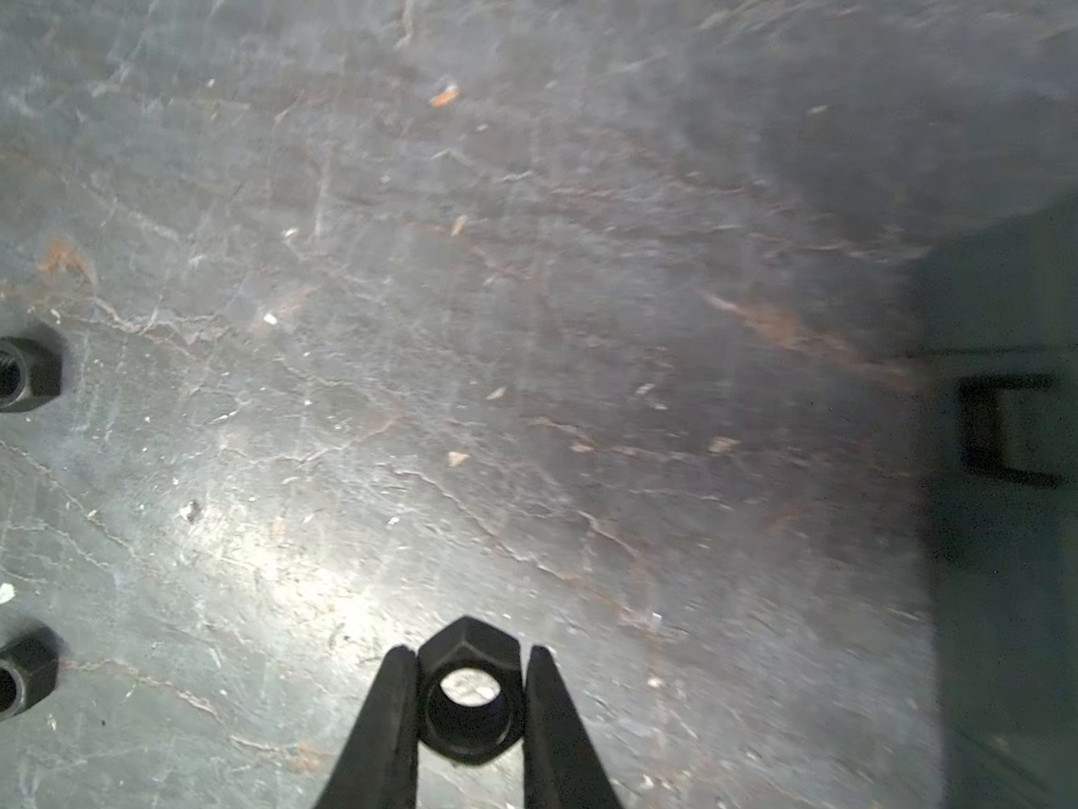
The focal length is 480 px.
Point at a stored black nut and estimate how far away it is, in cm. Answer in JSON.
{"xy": [14, 675], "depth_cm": 15.7}
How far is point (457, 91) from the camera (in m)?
0.158
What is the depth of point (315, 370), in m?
0.163
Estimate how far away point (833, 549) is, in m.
0.160
